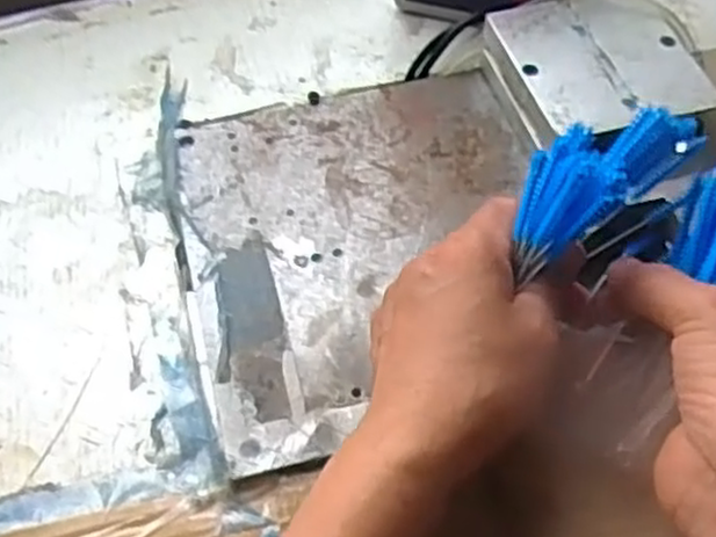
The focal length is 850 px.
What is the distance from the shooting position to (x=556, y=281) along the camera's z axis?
15.14 inches

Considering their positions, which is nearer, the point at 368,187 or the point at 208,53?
the point at 368,187

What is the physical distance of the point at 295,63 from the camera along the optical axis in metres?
0.56

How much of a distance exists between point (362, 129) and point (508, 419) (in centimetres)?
23.6

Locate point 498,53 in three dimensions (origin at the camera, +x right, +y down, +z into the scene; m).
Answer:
(0.082, -0.126, 0.498)

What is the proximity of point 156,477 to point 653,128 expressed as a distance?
26.8 cm

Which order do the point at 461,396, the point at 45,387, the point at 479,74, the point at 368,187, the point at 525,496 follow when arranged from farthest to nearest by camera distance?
the point at 479,74, the point at 368,187, the point at 45,387, the point at 525,496, the point at 461,396

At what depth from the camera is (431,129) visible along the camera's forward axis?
19.85 inches

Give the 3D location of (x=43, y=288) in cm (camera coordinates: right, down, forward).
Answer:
(-17.1, 1.1, 45.6)

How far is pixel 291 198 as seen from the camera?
0.47m

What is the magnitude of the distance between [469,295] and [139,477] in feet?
0.58

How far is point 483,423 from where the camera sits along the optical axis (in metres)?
0.32

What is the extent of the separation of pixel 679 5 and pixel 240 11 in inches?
12.08

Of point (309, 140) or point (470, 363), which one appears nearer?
point (470, 363)

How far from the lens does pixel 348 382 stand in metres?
0.41

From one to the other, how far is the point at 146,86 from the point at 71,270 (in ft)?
0.50

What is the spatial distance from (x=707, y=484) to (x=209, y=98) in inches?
14.69

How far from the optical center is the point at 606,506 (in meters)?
0.37

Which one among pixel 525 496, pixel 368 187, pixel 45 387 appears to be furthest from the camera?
pixel 368 187

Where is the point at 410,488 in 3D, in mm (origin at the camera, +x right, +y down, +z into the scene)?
(18, 78, 303)

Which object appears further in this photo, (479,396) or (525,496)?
(525,496)

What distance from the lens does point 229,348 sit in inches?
16.38

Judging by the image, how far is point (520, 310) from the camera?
1.113 feet
